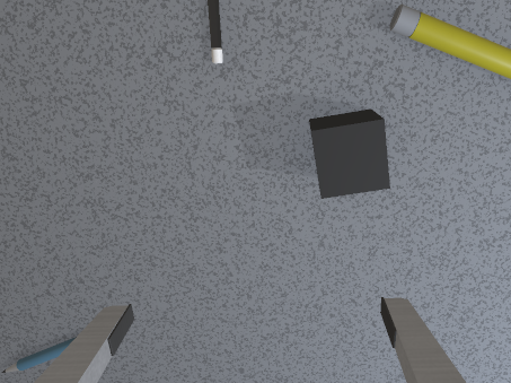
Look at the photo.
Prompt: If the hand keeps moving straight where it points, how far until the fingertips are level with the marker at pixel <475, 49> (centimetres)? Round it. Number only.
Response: 16

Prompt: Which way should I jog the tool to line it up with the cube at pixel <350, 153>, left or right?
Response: right

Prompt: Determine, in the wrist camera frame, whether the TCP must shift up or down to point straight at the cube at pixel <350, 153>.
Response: up

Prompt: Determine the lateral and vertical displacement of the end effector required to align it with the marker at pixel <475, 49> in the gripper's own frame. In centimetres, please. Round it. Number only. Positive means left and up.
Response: [-13, +7]

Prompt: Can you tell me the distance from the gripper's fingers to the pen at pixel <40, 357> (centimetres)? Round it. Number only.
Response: 33

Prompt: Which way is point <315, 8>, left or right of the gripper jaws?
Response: right

